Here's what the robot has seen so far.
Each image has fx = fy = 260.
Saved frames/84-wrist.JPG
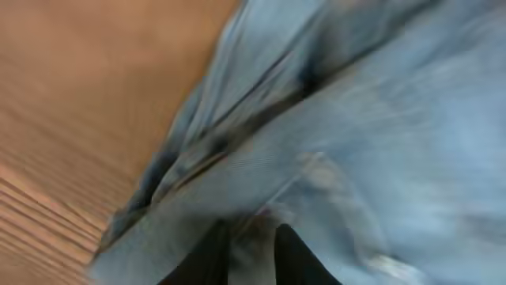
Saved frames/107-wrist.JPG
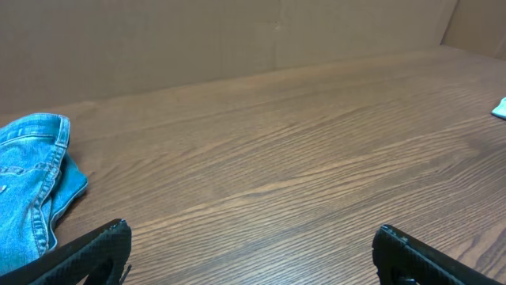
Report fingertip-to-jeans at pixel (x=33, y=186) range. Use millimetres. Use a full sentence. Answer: Measured at the fingertips, my distance to the jeans at pixel (x=33, y=186) is 297 mm.
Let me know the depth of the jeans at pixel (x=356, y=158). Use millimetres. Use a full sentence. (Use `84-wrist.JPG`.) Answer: The jeans at pixel (x=356, y=158) are at a depth of 179 mm.
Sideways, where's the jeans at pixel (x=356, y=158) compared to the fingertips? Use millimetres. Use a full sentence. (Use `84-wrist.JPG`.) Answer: The left/right gap between the gripper fingers and the jeans at pixel (x=356, y=158) measures 73 mm right.
